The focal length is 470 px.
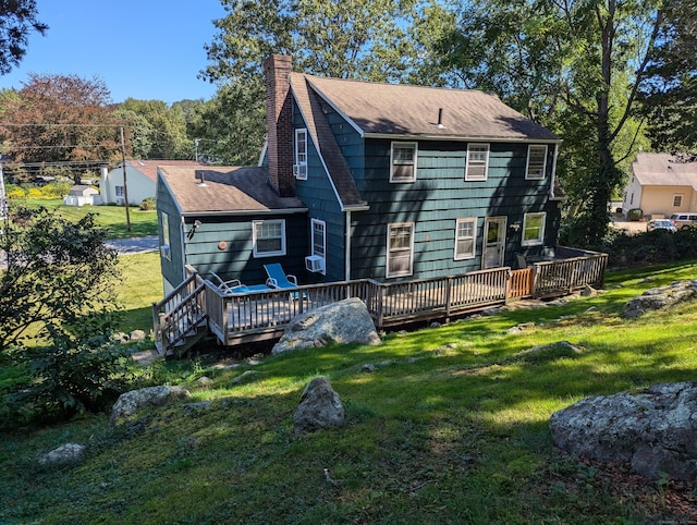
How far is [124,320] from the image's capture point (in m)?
17.9

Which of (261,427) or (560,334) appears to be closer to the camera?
(261,427)

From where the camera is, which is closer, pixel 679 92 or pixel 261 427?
pixel 261 427

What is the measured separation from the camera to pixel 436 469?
470 centimetres

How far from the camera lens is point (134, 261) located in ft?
92.5

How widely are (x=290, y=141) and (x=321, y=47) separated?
15.8 meters

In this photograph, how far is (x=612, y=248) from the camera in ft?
73.5

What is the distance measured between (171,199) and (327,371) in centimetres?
900

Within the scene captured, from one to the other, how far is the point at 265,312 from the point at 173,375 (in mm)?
2898

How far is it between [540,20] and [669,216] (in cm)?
3464

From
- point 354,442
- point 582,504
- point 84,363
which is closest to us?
point 582,504

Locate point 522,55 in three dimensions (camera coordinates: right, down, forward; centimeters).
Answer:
(892, -1066, 2434)

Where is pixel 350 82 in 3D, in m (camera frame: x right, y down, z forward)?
(0.06, -6.25, 16.44)

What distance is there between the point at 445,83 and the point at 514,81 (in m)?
5.66

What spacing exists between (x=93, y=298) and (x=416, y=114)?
11.0m

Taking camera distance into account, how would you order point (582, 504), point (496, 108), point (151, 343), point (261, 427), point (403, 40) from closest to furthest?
point (582, 504) < point (261, 427) < point (151, 343) < point (496, 108) < point (403, 40)

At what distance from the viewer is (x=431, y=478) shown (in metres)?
4.57

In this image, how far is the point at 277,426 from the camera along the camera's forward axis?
635cm

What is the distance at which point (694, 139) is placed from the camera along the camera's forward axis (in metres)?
19.7

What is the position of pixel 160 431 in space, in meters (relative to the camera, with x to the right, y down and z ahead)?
(-2.80, 2.53, 7.07)

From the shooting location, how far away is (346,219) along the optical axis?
1371 cm

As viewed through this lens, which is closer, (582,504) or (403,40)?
(582,504)

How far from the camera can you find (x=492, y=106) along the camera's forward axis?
59.7 feet
